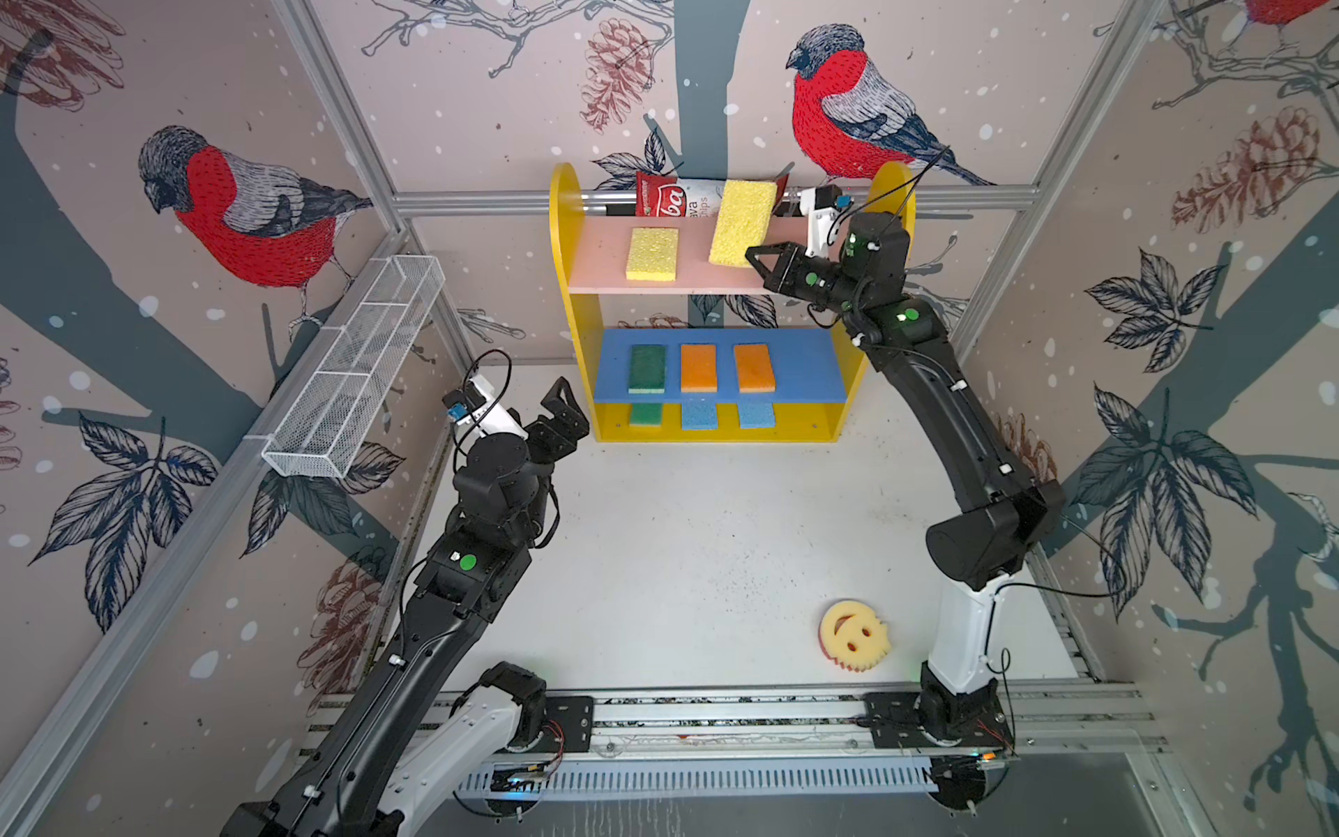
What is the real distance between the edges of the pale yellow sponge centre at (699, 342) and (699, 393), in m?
0.123
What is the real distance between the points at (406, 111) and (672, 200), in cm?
46.5
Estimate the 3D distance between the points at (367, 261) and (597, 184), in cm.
43.2
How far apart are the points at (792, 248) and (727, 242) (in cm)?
13.2
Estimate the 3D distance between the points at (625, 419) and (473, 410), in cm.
57.0
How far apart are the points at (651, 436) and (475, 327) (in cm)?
50.9
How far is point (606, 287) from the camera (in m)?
0.772
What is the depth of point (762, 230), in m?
0.723
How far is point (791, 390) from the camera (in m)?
0.976
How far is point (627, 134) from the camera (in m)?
0.890
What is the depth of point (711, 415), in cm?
109.1
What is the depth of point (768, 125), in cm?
88.1
